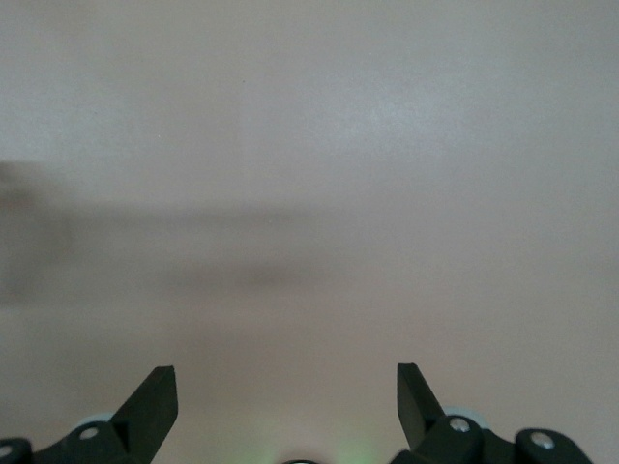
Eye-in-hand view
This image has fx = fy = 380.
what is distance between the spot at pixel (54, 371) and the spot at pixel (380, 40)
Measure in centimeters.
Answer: 79.4 cm.
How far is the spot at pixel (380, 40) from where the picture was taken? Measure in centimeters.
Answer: 53.5 cm.
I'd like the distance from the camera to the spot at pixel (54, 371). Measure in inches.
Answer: 26.8 in.
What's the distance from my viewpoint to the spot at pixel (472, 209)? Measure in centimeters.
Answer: 58.4 cm.
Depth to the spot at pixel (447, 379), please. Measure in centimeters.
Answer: 65.0 cm.
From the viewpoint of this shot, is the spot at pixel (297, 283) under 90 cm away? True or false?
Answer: True.
